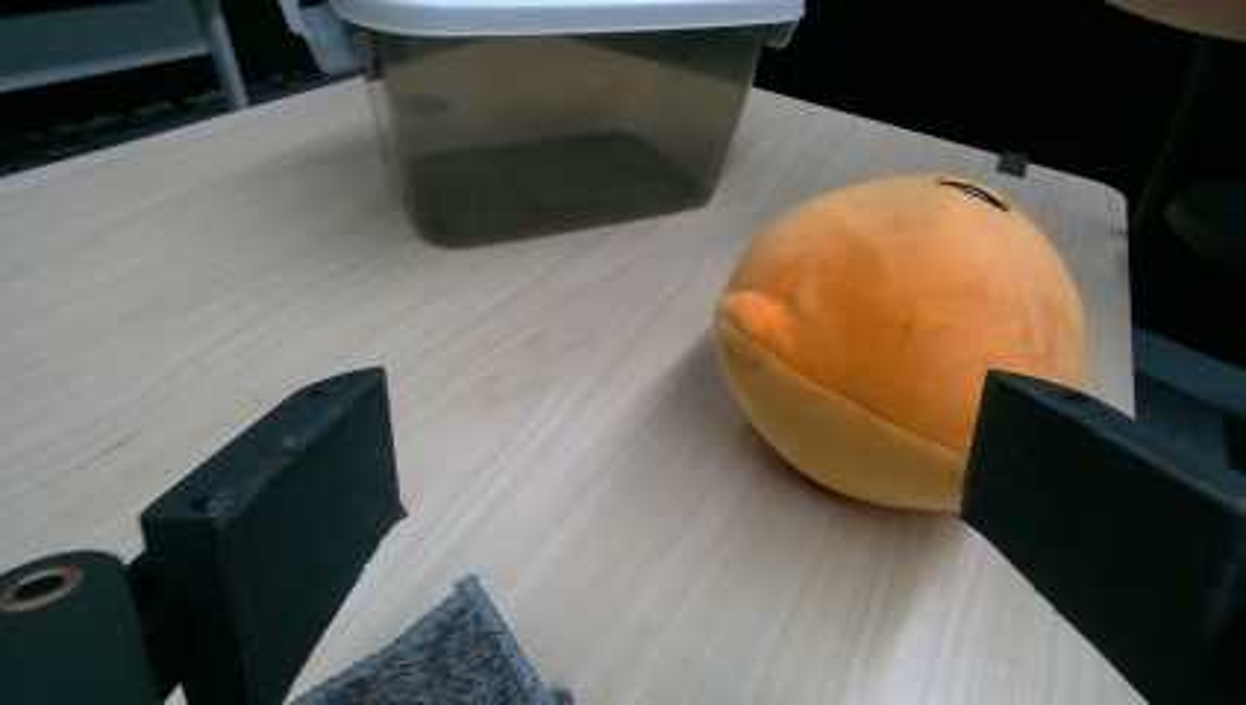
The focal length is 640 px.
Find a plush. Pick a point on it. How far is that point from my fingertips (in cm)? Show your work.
Where the fingertips would meet: at (681, 389), depth ≈ 11.2 cm
Plush: at (900, 289), depth ≈ 19.4 cm
Ahead = object depth - fingertip depth = 19.4 - 11.2 = 8.2 cm
Right of the fingertips ≈ 7.5 cm
Down from the fingertips ≈ -2.6 cm
Distance = √(ahead² + right² + down²) = √(8.2² + 7.5² + (-2.6)²) = 11.4 cm
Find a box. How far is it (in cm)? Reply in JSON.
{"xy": [556, 107], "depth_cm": 32.5}
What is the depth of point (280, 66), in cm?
223.5
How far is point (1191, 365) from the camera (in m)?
1.254
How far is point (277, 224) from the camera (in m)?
0.362
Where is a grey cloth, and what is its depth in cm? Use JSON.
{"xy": [456, 662], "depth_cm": 16.1}
